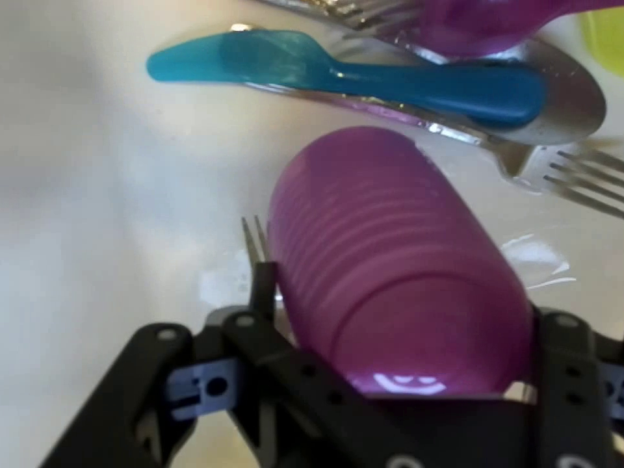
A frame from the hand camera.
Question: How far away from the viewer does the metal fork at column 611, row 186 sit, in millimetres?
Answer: The depth is 238 mm.

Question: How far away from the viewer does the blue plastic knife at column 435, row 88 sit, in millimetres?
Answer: The depth is 206 mm.

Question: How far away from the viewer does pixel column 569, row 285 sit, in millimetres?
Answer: The depth is 260 mm.

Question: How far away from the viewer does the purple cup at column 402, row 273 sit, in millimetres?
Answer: The depth is 119 mm.

